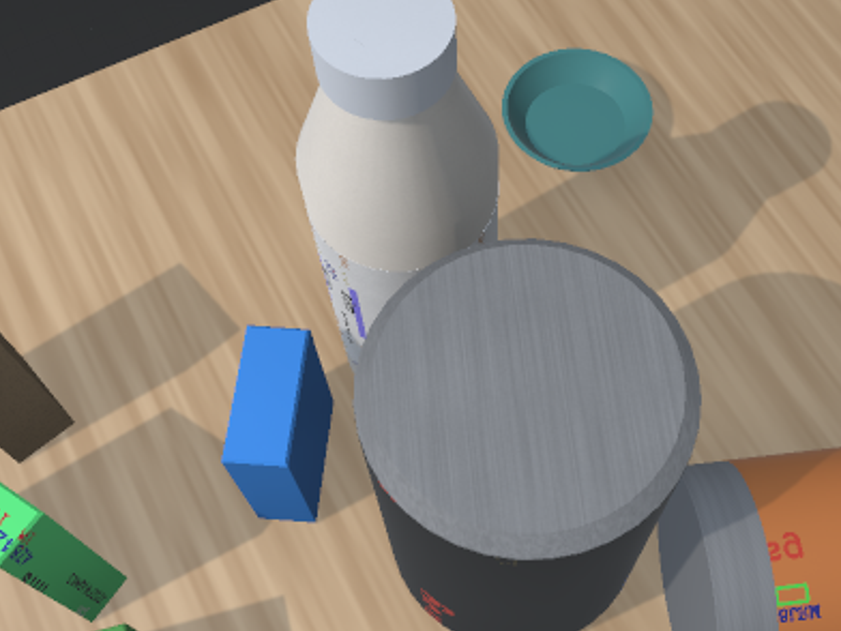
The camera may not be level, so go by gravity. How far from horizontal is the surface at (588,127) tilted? 0 deg
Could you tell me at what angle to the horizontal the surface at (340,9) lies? 0 deg
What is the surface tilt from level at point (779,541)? 1 deg
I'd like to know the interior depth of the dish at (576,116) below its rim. 9 mm
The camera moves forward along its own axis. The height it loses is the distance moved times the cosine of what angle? 27 deg
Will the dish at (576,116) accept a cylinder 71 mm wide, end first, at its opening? no
